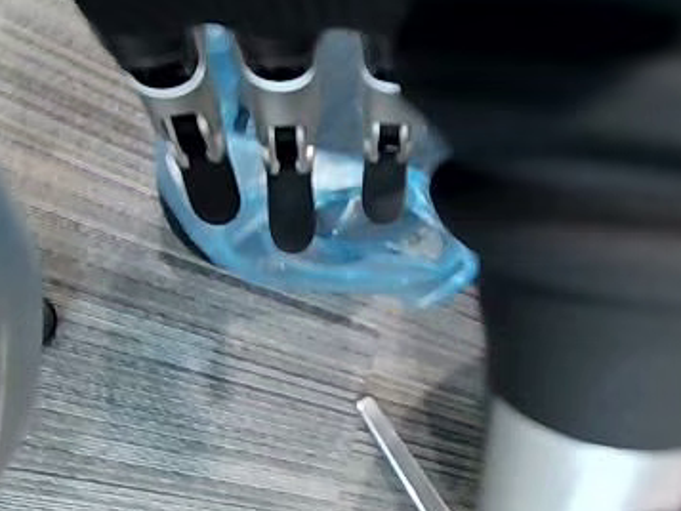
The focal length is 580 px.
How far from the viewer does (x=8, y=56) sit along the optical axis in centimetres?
54.3

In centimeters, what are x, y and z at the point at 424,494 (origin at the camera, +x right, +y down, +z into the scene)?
(9.9, 27.8, 64.0)

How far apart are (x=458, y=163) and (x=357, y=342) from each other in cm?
62.3

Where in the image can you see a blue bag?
(363, 258)

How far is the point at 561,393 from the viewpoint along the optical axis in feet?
0.202

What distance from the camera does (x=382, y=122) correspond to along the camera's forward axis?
0.487 ft

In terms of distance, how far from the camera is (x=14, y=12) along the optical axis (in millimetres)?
551

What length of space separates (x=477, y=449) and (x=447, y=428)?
59 mm

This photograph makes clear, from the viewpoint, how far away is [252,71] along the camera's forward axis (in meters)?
0.129

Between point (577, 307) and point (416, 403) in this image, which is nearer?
point (577, 307)

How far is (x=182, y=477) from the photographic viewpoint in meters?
0.562

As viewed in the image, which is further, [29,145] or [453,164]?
[29,145]

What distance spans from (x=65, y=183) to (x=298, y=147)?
0.466m

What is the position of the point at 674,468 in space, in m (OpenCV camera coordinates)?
(0.037, 0.023, 0.061)

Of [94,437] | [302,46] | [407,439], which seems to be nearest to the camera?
[302,46]

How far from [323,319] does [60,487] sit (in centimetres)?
31.3

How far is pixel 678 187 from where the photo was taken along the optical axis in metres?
0.052

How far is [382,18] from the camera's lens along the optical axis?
0.068 m
